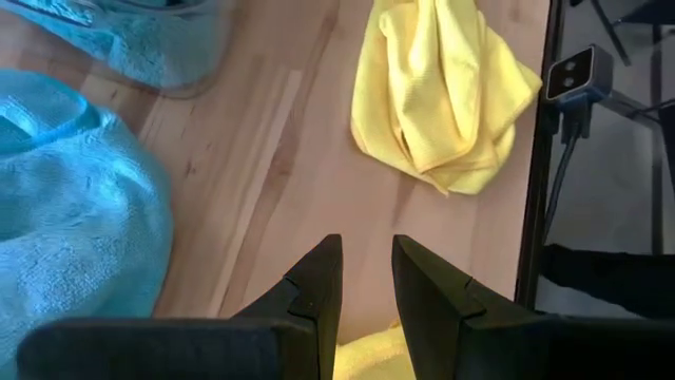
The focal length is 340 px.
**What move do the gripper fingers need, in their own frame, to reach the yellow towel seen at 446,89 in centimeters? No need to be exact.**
8 cm to the right, 4 cm up, 20 cm forward

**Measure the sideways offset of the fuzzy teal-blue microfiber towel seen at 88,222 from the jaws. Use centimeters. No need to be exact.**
14 cm to the left

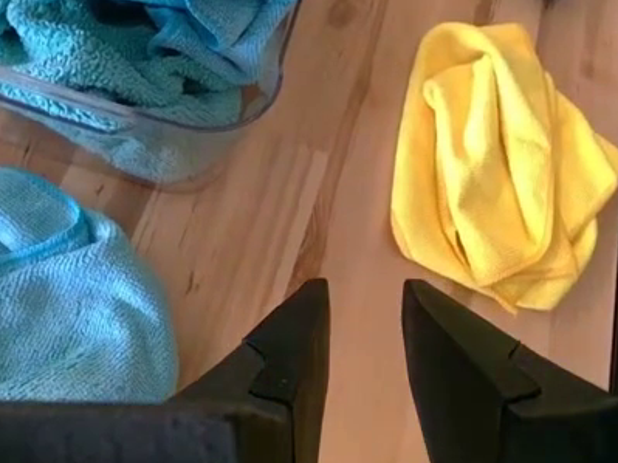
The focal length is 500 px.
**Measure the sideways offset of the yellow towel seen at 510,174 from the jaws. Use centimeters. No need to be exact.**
11 cm to the right

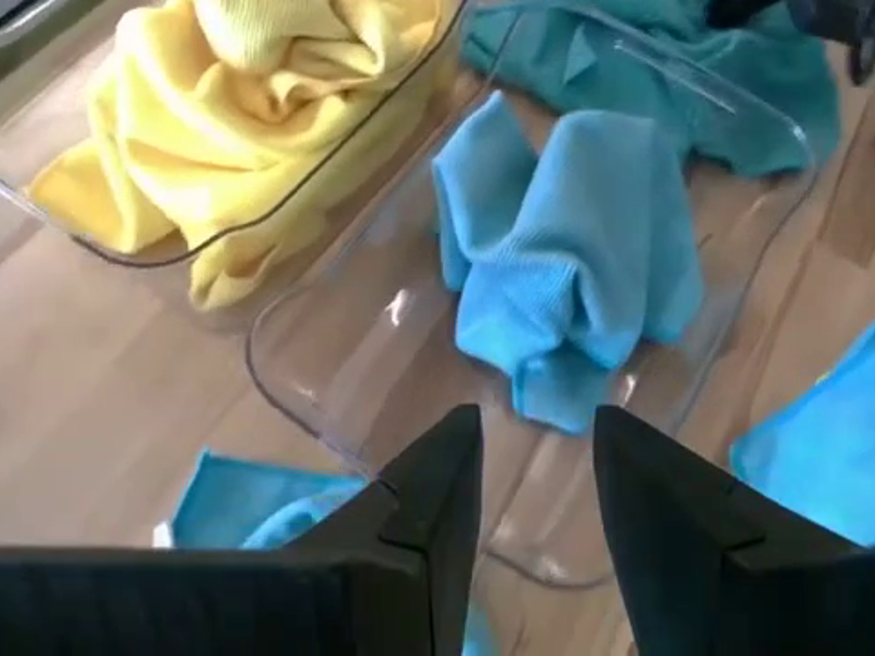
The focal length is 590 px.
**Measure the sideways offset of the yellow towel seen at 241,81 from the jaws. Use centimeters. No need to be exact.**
13 cm to the left

